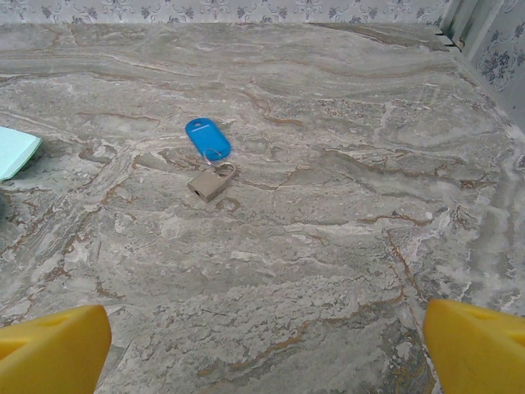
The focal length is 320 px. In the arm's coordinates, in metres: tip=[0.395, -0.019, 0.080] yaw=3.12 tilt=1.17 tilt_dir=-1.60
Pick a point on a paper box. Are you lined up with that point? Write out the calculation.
Paper box: pixel (15, 151)
Where the gripper would land, going straight down: (263, 373)
Offset right in the image ≈ -0.165 m
Offset up in the image ≈ 0.130 m
Image right, in the arm's axes = (cos(yaw), sin(yaw)) = (cos(3.12), sin(3.12)) = (-1.000, 0.022)
Image up, in the arm's axes = (-sin(yaw), cos(yaw)) = (-0.022, -1.000)
Move = offset right × image right + offset up × image up = -0.165 × (-1.000, 0.022) + 0.130 × (-0.022, -1.000) = (0.162, -0.134) m
New position = tip + move = (0.395, -0.019) + (0.162, -0.134) = (0.557, -0.153) m
Distance to move = √(0.162² + (-0.134)²) = 0.210 m
Lined up (within 0.02 m)? 0.210 ≥ 0.02, so no
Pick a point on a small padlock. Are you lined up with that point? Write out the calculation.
Small padlock: pixel (208, 184)
Where the gripper would land, going straight down: (263, 373)
Offset right in the image ≈ -0.033 m
Offset up in the image ≈ 0.106 m
Image right, in the arm's axes = (cos(yaw), sin(yaw)) = (cos(3.12), sin(3.12)) = (-1.000, 0.022)
Image up, in the arm's axes = (-sin(yaw), cos(yaw)) = (-0.022, -1.000)
Move = offset right × image right + offset up × image up = -0.033 × (-1.000, 0.022) + 0.106 × (-0.022, -1.000) = (0.031, -0.107) m
New position = tip + move = (0.395, -0.019) + (0.031, -0.107) = (0.426, -0.126) m
Distance to move = √(0.031² + (-0.107)²) = 0.111 m
Lined up (within 0.02 m)? 0.111 ≥ 0.02, so no
